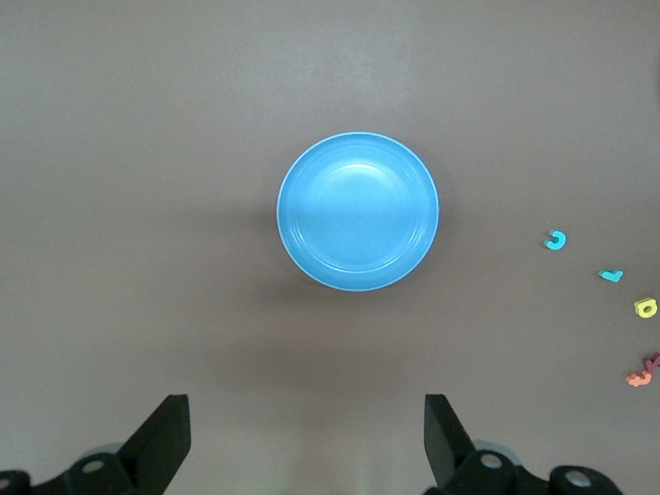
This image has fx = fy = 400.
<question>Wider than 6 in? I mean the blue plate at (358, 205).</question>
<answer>Yes</answer>
